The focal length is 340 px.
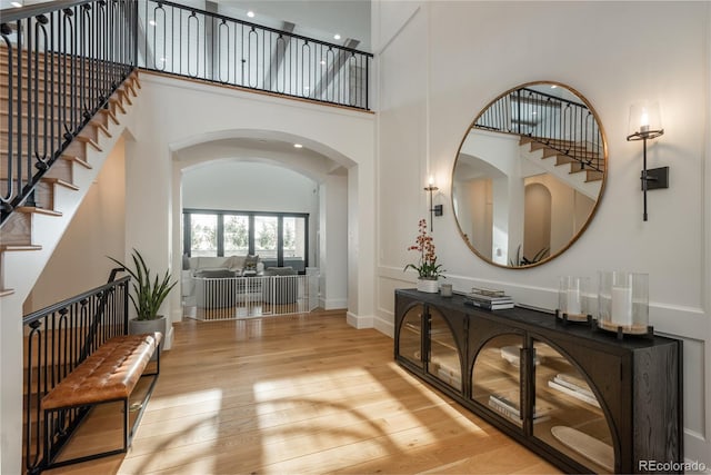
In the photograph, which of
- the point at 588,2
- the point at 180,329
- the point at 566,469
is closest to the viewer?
the point at 566,469

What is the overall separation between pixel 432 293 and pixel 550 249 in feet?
3.89

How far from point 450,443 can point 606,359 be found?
1.04 meters

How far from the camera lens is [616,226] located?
2.04 meters

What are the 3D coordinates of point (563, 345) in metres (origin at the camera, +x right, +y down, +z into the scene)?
(1.15, 0.60, 1.89)

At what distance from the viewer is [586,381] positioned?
178 cm

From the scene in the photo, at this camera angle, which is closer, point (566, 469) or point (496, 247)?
point (566, 469)

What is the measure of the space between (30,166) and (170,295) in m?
3.06

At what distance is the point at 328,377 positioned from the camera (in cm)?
312

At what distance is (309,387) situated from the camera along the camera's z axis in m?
2.90

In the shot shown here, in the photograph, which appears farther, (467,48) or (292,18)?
(292,18)

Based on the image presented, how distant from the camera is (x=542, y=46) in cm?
254

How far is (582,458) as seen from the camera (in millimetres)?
1807

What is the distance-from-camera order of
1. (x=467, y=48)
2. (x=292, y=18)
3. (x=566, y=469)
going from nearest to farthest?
1. (x=566, y=469)
2. (x=467, y=48)
3. (x=292, y=18)

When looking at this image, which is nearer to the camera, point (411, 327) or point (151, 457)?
point (151, 457)

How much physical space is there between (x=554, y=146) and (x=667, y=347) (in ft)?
4.66

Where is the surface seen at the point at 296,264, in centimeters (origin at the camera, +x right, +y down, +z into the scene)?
(-199, 89, 1144)

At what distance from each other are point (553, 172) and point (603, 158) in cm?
35

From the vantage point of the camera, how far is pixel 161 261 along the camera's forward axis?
12.6 ft

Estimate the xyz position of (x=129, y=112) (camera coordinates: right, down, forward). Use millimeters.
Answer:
(-2316, -1275, 3492)

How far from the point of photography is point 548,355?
1993 millimetres

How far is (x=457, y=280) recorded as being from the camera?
338cm

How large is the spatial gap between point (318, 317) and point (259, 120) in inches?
122
